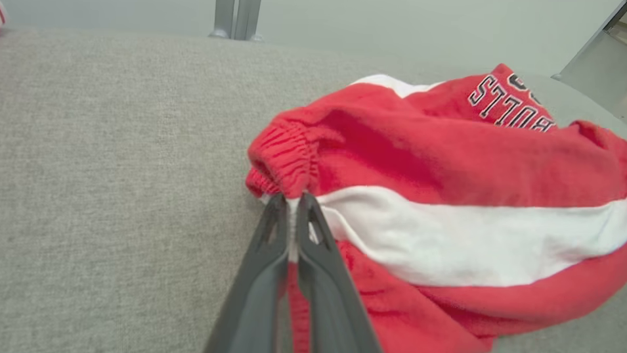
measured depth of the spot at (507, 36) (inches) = 33
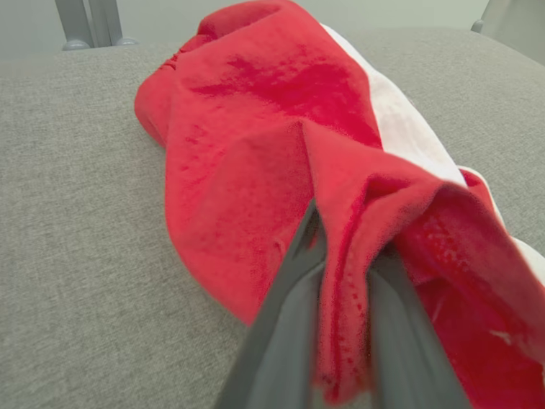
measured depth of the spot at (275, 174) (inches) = 5
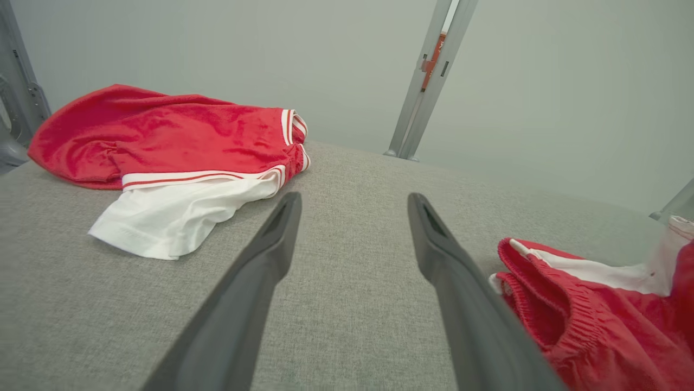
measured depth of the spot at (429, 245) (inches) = 3
